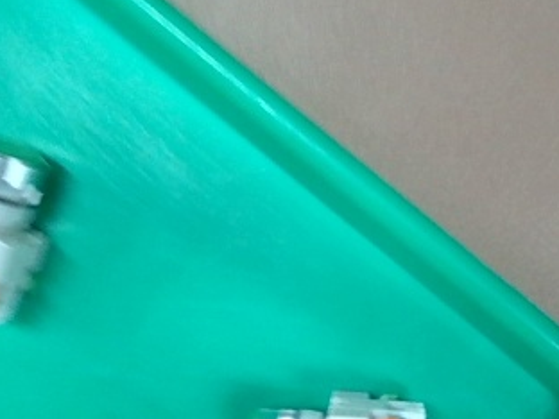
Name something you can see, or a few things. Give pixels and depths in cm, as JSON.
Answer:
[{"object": "green tray", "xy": [226, 194], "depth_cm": 26.3}]

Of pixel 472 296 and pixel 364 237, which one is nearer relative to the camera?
pixel 472 296

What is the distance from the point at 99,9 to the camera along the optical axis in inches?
10.24

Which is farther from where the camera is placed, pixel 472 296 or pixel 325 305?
pixel 325 305

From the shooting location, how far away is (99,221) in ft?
0.889

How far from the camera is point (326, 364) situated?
0.859ft

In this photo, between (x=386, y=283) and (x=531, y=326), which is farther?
(x=386, y=283)

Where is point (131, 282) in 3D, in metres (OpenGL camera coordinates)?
(-0.056, -0.028, -0.271)

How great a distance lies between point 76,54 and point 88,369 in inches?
4.68

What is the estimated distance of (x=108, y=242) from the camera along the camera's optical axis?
0.271 meters

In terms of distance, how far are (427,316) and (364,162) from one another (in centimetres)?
6.2

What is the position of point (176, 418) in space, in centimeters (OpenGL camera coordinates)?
(-4.0, -8.2, -27.2)

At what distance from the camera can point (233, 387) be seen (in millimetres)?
268

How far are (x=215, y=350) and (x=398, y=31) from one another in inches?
5.36

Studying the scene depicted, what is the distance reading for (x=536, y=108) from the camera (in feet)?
0.797

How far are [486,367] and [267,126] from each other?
12.0 cm

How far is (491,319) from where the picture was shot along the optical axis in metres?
0.236

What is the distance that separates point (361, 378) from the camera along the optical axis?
26.0cm
